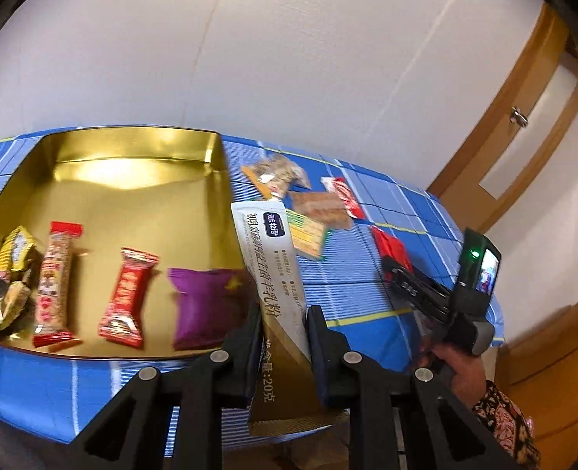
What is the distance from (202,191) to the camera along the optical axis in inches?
11.01

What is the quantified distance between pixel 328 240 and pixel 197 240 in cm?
16.7

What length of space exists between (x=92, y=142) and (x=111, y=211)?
4.92 inches

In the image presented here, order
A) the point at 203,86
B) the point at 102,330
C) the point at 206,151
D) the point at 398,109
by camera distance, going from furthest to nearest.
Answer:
the point at 398,109
the point at 203,86
the point at 206,151
the point at 102,330

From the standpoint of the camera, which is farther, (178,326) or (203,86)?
(203,86)

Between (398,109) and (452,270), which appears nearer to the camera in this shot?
(452,270)

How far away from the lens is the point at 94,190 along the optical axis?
0.214 meters

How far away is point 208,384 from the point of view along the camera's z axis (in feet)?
0.193

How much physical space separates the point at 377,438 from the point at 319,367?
3.9cm

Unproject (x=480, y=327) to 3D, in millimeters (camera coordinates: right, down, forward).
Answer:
(185, 85, 159)

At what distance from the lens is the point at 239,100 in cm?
38.3

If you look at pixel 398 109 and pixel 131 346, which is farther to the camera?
pixel 398 109

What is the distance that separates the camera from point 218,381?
0.065m

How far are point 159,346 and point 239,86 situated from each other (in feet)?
1.351

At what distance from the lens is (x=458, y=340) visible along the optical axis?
0.169 m

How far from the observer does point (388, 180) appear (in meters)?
0.544

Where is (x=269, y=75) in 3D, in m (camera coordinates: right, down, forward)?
(-0.034, -0.288, 0.356)

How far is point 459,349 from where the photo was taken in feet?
0.544

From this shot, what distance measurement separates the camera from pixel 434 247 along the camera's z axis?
17.08 inches

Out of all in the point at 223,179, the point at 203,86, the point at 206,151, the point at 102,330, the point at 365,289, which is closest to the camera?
the point at 102,330

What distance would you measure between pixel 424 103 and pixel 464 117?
0.194 meters

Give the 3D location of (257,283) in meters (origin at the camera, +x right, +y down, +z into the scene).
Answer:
(-0.016, 0.025, 0.122)

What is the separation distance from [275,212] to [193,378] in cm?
14.0
